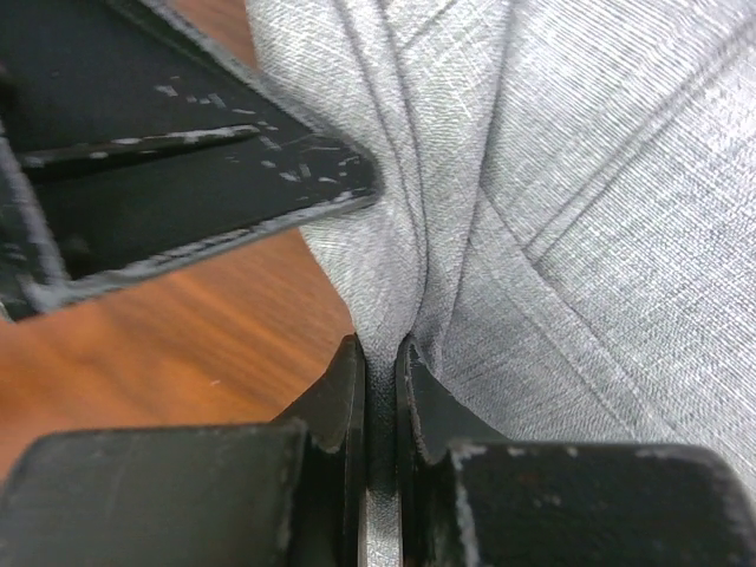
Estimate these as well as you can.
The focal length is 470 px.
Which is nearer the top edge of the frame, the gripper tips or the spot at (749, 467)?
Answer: The gripper tips
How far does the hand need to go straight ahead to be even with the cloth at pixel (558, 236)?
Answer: 1.1 cm
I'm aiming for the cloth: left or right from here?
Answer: Right
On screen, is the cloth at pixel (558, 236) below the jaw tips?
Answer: No
